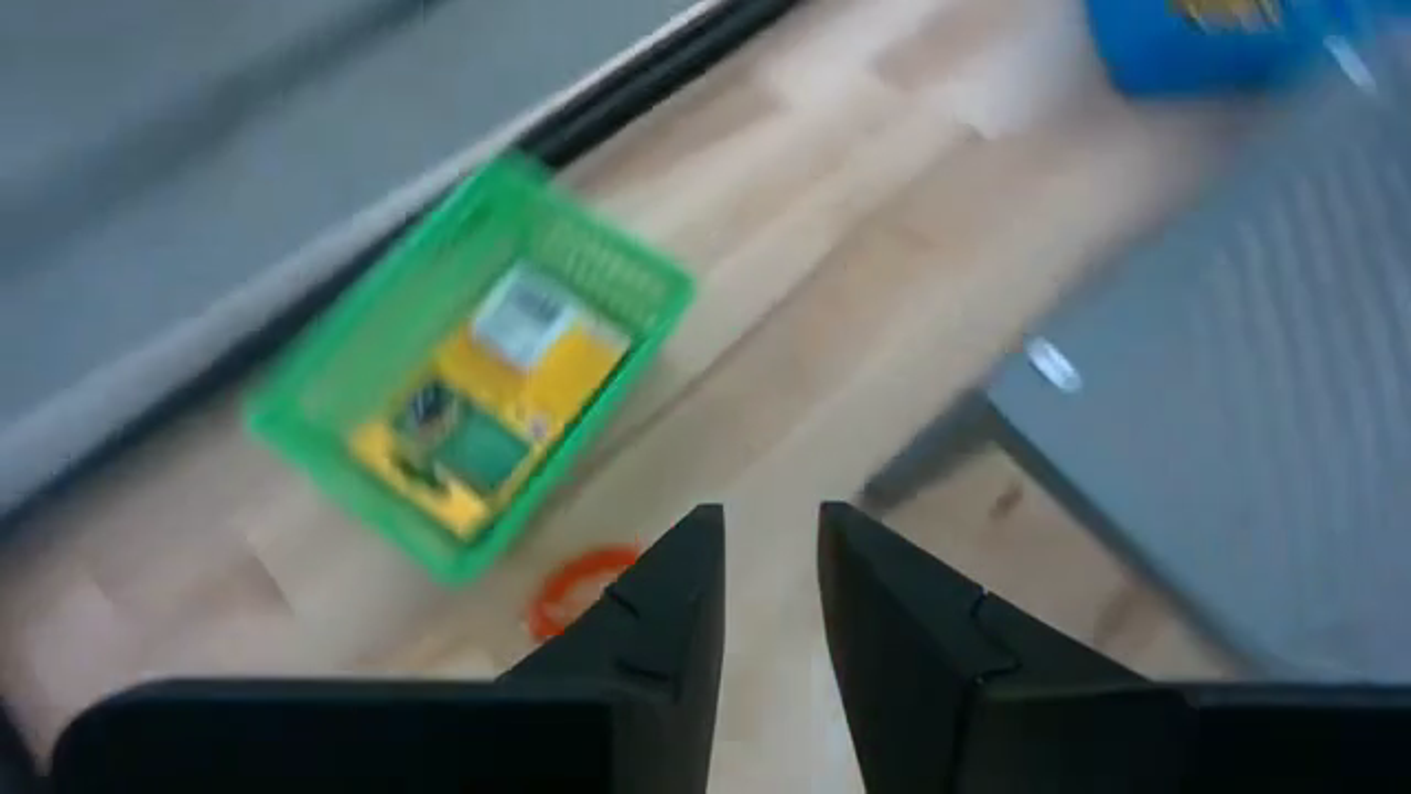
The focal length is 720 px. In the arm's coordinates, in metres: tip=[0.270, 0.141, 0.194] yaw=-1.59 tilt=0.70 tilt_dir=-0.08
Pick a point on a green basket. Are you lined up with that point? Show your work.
Green basket: pixel (508, 219)
Spot straight below the gripper: (715, 614)
Offset right in the image: about -0.093 m
Offset up in the image: about 0.165 m
Image right, in the arm's axes = (cos(yaw), sin(yaw)) = (cos(-1.59), sin(-1.59)) = (-0.019, -1.000)
Image up, in the arm's axes = (-sin(yaw), cos(yaw)) = (1.000, -0.019)
Move = offset right * image right + offset up * image up = -0.093 * (-0.019, -1.000) + 0.165 * (1.000, -0.019) = (0.167, 0.090) m
Target = tip + move = (0.270, 0.141) + (0.167, 0.090) = (0.437, 0.231) m
Distance to move = sqrt(0.167^2 + 0.090^2) = 0.190 m
Lined up (within 0.02 m)? 0.190 >= 0.02, so no
